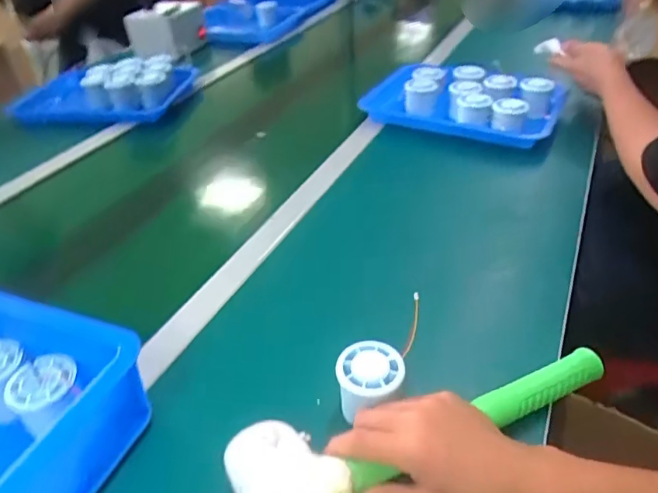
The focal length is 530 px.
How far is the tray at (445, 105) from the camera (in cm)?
96.0
